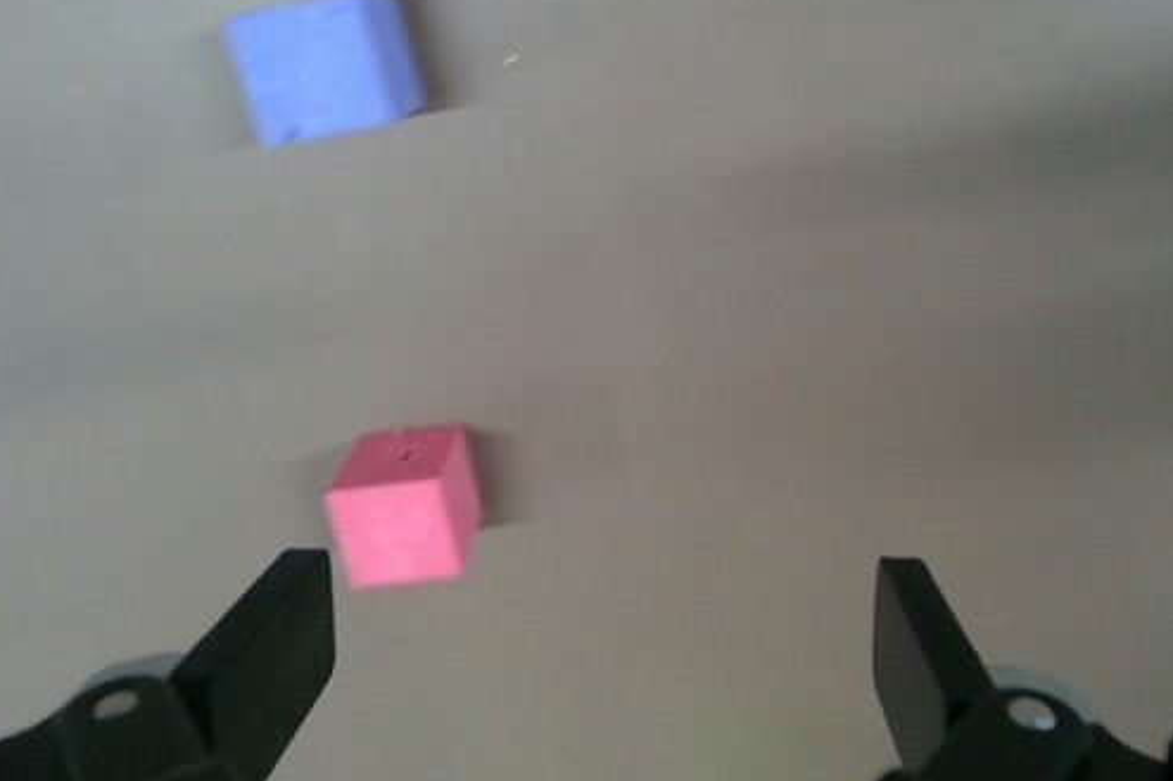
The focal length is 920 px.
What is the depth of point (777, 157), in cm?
47.8
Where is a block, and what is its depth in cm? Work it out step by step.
Pixel: (404, 499)
Edge pixels: (392, 430), (414, 580)
Size in the image = sqrt((414 - 392)^2 + (580 - 430)^2) = 152 px
Physical size ≈ 8.3 cm
Depth = focal length * physical size / size in the image = 920 * 8.3 / 152 = 50.2 cm
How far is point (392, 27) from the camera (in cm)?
43.8
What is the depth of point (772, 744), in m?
0.598
